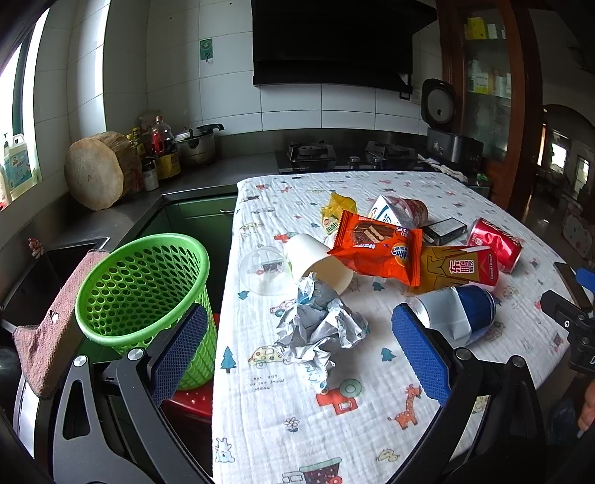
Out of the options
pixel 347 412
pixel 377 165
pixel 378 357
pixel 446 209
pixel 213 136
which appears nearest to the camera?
pixel 347 412

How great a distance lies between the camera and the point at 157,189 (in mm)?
765

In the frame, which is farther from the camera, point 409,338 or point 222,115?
point 222,115

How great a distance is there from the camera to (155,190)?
75.7 cm

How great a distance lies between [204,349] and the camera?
0.34 meters

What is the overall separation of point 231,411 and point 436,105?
1475mm

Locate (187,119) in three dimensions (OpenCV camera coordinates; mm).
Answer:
(-610, -660, 1018)

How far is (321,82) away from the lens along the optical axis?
98.3 centimetres

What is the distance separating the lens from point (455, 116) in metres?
1.04

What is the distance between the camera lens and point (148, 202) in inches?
25.90

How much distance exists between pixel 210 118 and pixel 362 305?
3.956 feet

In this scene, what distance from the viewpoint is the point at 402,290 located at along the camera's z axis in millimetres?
289

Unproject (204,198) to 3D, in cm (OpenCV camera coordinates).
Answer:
(-33.7, -14.7, 75.7)

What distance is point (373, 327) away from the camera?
0.24 meters

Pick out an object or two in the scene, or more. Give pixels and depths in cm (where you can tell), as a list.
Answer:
- red cola can [495, 242]: 28.9 cm
- paper cup [316, 261]: 24.9 cm
- crumpled paper ball [316, 328]: 21.4 cm
- orange snack wrapper [379, 246]: 24.0 cm
- yellow wrapper [337, 212]
- black box [444, 231]: 37.9 cm

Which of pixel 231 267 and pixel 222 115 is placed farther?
pixel 222 115

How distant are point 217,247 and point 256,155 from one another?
0.55 m

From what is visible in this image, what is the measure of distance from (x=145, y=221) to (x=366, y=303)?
65.2 centimetres
